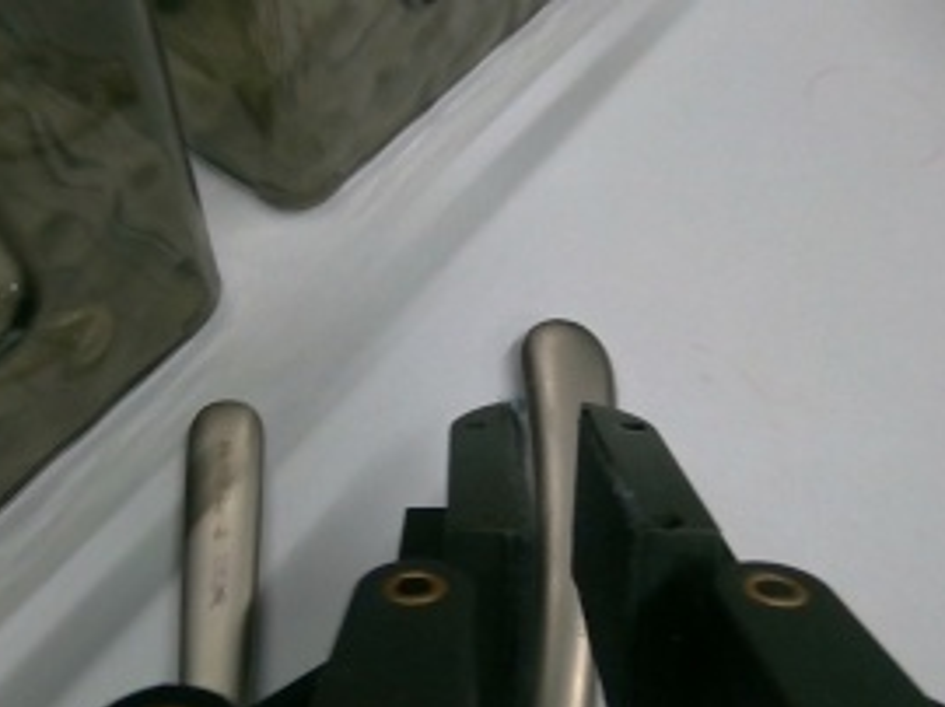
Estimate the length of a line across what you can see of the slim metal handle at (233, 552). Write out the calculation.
Physical size ≈ 1.1 cm
Edge pixels: (188, 551), (258, 553)
Size in pixels = sqrt((258 - 188)^2 + (553 - 551)^2) = 70 px
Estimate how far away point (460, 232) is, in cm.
16.9
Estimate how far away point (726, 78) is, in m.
0.206
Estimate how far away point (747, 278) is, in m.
0.172
